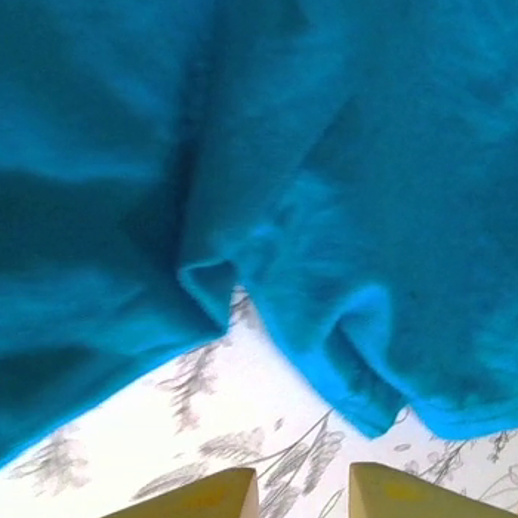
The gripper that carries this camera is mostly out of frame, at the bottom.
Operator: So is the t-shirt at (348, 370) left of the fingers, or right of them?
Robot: Right, that's it.
